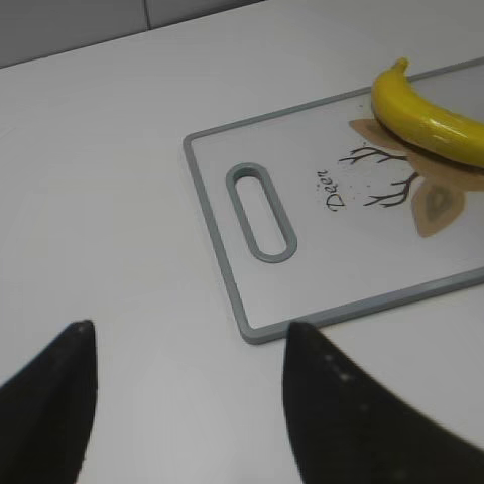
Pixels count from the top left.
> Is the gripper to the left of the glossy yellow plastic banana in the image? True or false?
true
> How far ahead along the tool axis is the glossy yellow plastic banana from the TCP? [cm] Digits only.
30.4
